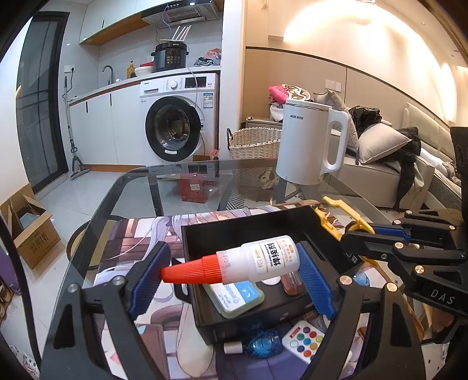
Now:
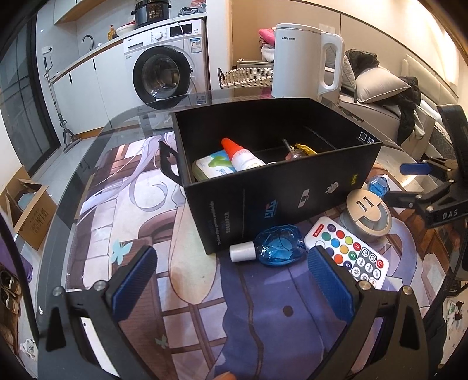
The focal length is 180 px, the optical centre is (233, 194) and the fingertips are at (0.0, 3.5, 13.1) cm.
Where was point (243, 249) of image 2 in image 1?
[233, 346]
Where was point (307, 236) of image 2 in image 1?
[285, 337]
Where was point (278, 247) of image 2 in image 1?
[259, 347]
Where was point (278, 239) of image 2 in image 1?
[261, 340]
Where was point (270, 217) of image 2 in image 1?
[256, 328]
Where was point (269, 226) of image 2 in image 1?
[255, 332]
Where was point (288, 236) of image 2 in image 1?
[269, 338]
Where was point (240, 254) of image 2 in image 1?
[231, 349]
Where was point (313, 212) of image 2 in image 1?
[294, 316]
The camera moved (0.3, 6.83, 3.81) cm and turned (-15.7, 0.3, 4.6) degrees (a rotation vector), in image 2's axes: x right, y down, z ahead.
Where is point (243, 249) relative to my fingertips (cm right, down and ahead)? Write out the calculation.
Match in image 1: (233, 346)
Lens distortion: too large to triangulate
Depth by eye ~ 12.4 cm
Right of the camera ~ 0.7 cm
Down from the camera ~ 4.0 cm
Offset = (right, down, depth) - fingertips = (0.7, 4.0, 12.4) - (0.0, 3.5, 13.1) = (0.7, 0.5, -0.7) cm
Would closing now pinch that exact spot? yes
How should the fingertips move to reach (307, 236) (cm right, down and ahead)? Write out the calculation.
Match in image 1: (285, 337)
Lens distortion: too large to triangulate
Depth by eye ~ 13.7 cm
Right of the camera ~ 6.2 cm
Down from the camera ~ 3.5 cm
Offset = (right, down, depth) - fingertips = (6.2, 3.5, 13.7) - (0.0, 3.5, 13.1) = (6.2, 0.0, 0.6) cm
Would closing now pinch that exact spot? no
